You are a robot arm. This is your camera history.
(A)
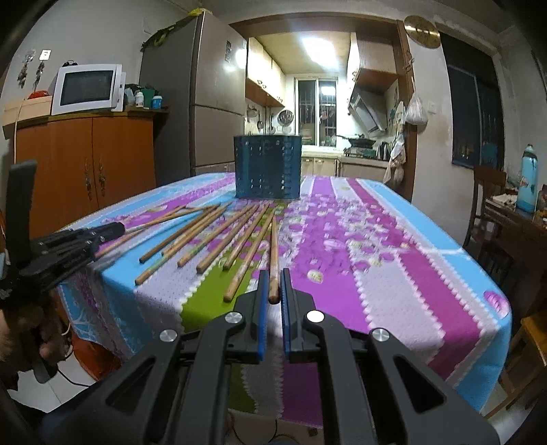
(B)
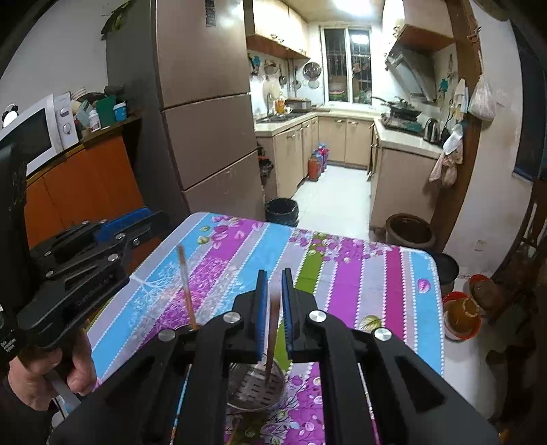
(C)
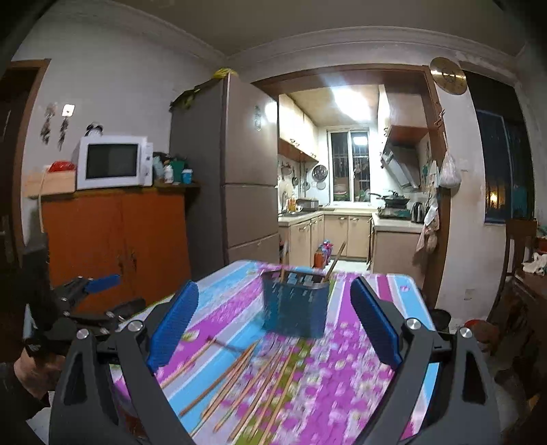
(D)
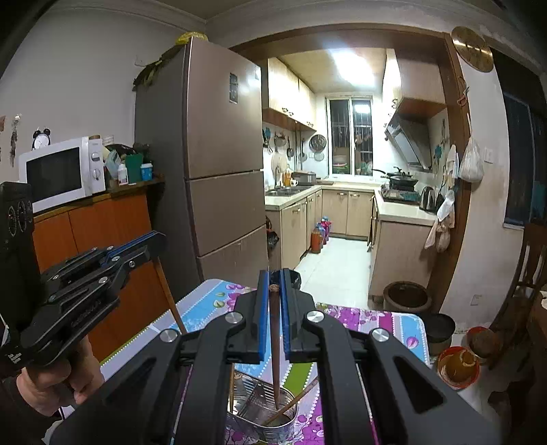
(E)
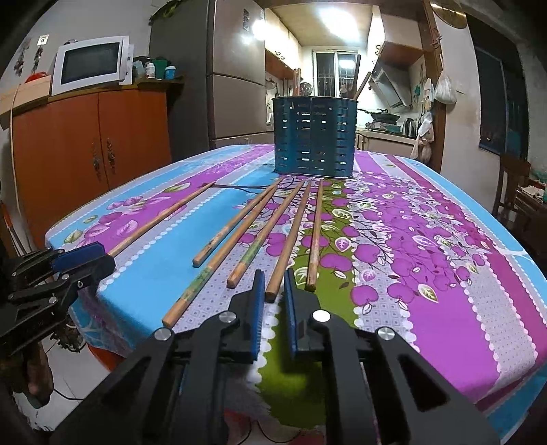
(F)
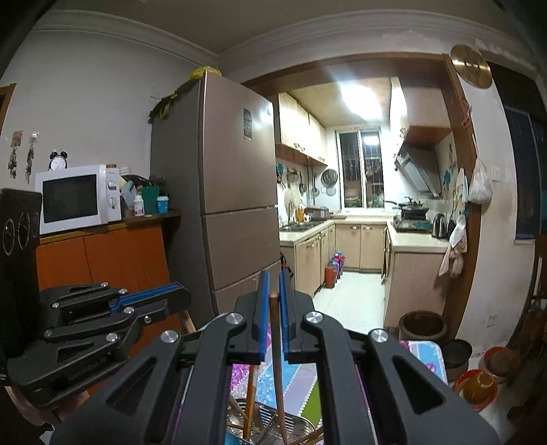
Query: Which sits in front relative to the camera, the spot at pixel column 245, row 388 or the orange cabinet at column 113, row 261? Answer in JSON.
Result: {"estimate": "spot at pixel column 245, row 388"}
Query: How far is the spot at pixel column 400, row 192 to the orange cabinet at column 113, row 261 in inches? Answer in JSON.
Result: {"estimate_in": 134.2}
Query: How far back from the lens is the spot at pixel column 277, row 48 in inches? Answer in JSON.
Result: {"estimate_in": 48.3}
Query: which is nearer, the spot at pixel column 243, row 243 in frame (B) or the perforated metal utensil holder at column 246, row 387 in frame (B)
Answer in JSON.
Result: {"estimate": "perforated metal utensil holder at column 246, row 387 in frame (B)"}
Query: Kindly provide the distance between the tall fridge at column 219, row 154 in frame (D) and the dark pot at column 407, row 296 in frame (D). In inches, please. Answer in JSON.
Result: {"estimate_in": 62.7}
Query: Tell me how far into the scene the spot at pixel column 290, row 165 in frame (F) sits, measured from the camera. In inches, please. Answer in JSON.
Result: {"estimate_in": 113.2}
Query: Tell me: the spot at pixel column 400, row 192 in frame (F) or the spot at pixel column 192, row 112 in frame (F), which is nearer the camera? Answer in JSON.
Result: {"estimate": "spot at pixel column 192, row 112 in frame (F)"}
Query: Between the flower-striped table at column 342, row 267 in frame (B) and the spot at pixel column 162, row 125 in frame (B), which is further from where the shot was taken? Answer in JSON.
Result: {"estimate": "spot at pixel column 162, row 125 in frame (B)"}
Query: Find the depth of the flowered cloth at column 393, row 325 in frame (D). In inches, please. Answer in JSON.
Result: {"estimate_in": 18.8}
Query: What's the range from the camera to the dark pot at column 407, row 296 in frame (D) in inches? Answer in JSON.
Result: {"estimate_in": 51.5}
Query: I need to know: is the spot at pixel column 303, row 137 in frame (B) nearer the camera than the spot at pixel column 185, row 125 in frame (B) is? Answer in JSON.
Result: {"estimate": false}
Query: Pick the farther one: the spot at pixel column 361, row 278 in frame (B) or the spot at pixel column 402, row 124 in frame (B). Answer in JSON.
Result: {"estimate": "spot at pixel column 402, row 124 in frame (B)"}
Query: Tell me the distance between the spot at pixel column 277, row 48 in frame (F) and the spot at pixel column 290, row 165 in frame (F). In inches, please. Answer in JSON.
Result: {"estimate_in": 69.0}
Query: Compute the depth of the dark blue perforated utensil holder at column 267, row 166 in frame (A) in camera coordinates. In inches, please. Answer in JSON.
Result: {"estimate_in": 16.3}
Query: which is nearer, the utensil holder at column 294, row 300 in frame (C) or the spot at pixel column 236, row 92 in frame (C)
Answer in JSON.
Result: {"estimate": "utensil holder at column 294, row 300 in frame (C)"}
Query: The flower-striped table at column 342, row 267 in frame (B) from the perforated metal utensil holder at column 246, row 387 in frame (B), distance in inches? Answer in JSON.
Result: {"estimate_in": 12.8}
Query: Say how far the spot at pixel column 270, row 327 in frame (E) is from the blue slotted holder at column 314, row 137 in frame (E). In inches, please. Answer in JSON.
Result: {"estimate_in": 11.9}
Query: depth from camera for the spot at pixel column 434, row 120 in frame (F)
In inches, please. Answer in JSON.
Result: {"estimate_in": 40.6}
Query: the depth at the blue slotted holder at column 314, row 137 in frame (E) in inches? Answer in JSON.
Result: {"estimate_in": 12.6}
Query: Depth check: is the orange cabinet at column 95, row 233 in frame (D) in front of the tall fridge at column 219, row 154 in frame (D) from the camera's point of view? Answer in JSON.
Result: {"estimate": true}
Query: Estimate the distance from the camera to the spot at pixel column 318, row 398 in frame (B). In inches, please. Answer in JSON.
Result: {"estimate_in": 9.5}
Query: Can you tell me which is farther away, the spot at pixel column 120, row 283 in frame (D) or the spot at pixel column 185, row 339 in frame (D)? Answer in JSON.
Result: {"estimate": "spot at pixel column 120, row 283 in frame (D)"}
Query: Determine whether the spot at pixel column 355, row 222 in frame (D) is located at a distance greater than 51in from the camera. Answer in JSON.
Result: {"estimate": true}
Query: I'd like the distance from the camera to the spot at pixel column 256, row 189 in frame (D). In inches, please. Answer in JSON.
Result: {"estimate_in": 48.1}
